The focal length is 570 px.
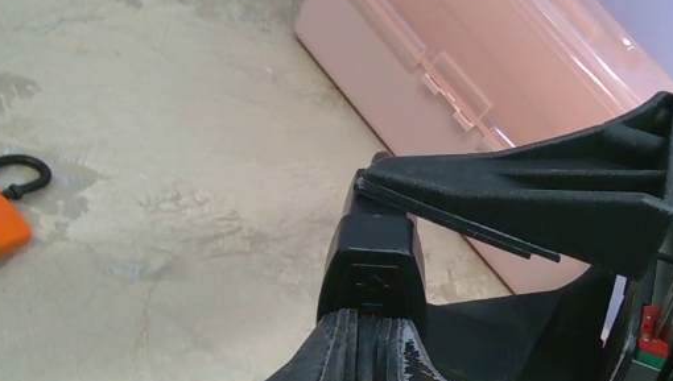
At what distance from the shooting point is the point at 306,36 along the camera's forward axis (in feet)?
2.082

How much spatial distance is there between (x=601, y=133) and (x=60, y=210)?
33.8 cm

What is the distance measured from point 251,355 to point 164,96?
23.6cm

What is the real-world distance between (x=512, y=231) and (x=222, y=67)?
0.459 m

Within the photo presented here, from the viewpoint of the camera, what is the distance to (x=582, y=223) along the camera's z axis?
13.6cm

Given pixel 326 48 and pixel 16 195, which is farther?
pixel 326 48

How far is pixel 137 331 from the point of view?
14.18 inches

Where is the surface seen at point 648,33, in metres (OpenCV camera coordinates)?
(0.351, -0.177, 0.616)

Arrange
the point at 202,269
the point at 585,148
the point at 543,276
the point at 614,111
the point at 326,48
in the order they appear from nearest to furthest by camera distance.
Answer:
the point at 585,148
the point at 202,269
the point at 614,111
the point at 543,276
the point at 326,48

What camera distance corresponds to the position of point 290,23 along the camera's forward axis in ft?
2.210

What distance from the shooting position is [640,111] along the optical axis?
18.5 centimetres

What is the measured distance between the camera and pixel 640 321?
14.6 centimetres

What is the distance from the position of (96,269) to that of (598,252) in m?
0.323

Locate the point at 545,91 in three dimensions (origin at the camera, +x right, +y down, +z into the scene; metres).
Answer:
(0.179, -0.084, 0.476)

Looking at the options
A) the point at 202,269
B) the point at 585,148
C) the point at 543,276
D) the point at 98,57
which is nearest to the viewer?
the point at 585,148

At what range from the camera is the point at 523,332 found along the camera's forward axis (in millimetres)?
191

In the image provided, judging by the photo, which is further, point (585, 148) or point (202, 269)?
point (202, 269)

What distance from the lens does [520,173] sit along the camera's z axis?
0.163 m

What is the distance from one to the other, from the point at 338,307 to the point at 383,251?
2.0 cm

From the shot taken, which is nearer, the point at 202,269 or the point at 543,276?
the point at 202,269

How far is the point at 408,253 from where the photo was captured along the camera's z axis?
5.52 inches

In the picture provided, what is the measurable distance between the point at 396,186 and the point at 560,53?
36.5 cm

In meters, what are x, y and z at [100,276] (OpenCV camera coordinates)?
(-0.147, 0.055, 0.372)
